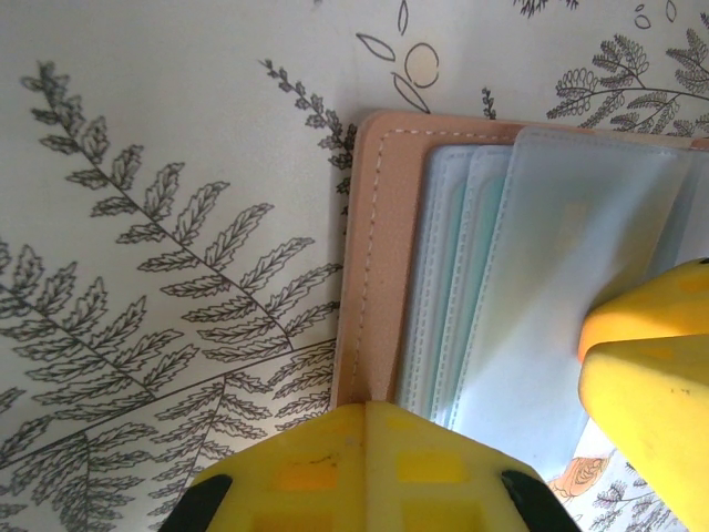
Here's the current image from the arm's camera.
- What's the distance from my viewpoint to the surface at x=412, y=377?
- 0.09 meters
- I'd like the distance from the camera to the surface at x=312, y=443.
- 0.07 meters
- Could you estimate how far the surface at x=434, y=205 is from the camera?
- 0.08 meters
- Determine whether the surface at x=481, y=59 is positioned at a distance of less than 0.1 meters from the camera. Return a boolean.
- True
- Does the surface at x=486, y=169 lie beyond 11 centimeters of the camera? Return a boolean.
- False
